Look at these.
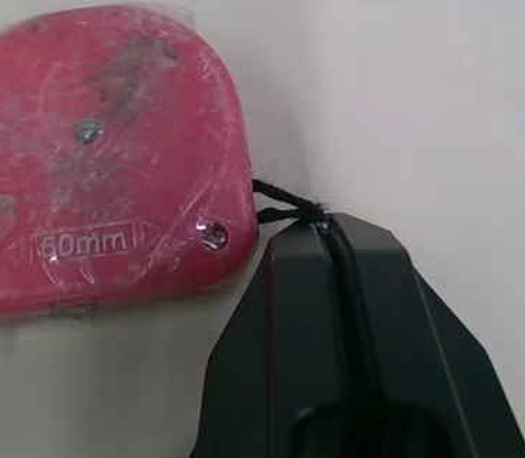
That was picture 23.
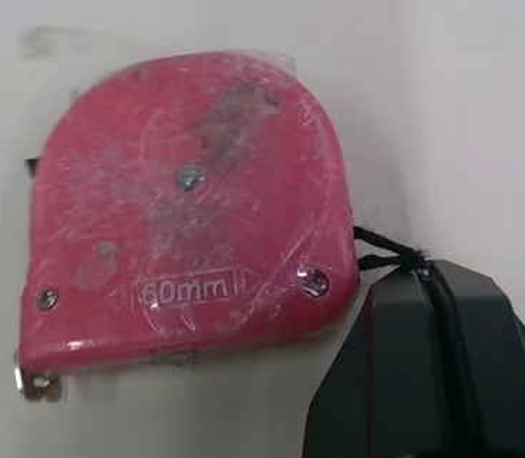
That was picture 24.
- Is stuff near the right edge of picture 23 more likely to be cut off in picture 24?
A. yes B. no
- A.
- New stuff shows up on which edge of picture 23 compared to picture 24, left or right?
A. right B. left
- A.
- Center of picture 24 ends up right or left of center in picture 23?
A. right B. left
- B.
